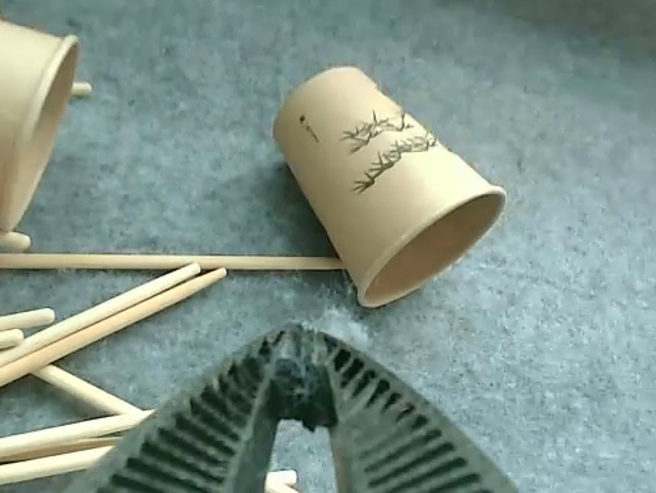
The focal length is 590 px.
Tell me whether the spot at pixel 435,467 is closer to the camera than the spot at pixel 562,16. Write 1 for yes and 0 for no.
1
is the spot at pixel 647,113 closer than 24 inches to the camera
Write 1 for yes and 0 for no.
1
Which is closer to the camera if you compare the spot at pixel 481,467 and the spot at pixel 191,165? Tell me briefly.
The spot at pixel 481,467, it seems.
